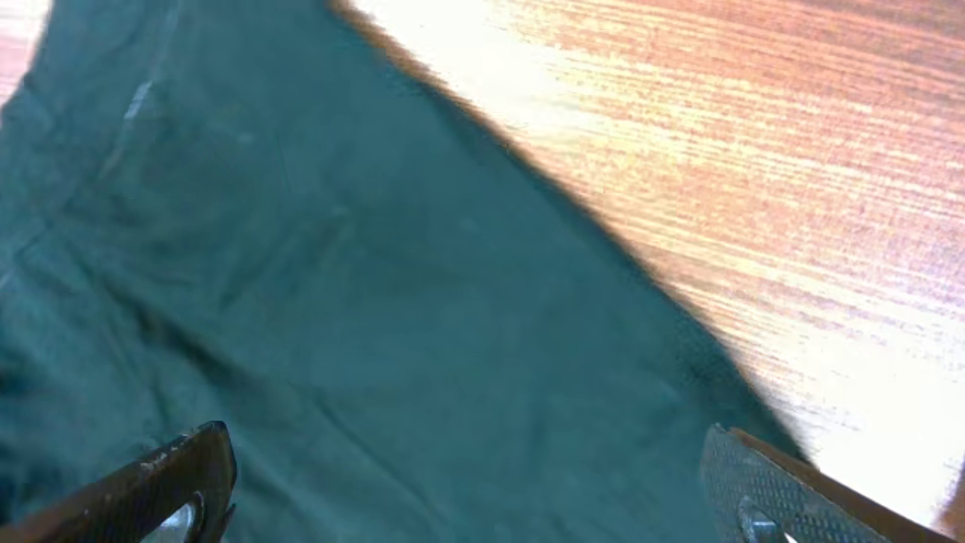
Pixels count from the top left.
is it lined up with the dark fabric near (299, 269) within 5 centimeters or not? No.
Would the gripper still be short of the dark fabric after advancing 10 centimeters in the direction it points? Yes.
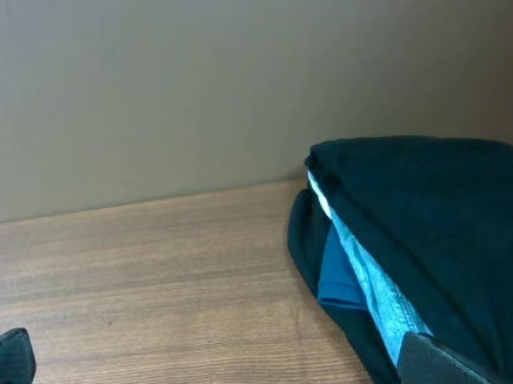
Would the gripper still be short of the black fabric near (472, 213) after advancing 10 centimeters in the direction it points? Yes.
